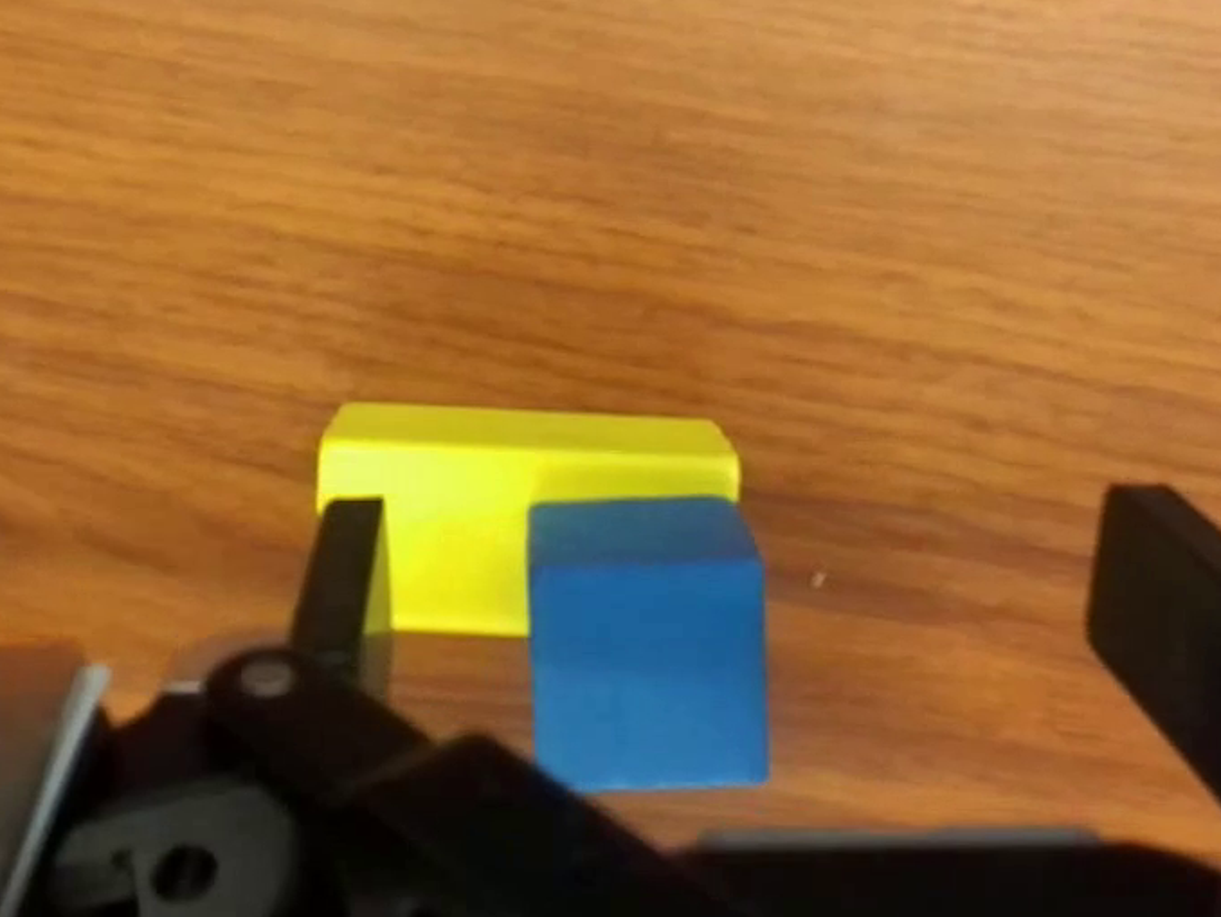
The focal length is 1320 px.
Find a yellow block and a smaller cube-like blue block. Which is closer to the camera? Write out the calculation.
Yellow block: at (456, 462), depth ≈ 18.9 cm
Smaller cube-like blue block: at (647, 570), depth ≈ 16.0 cm
Compare the depths: 16.0 < 18.9
Closer: smaller cube-like blue block
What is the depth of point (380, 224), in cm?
21.4
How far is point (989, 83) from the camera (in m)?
0.206
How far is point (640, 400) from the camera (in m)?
0.218
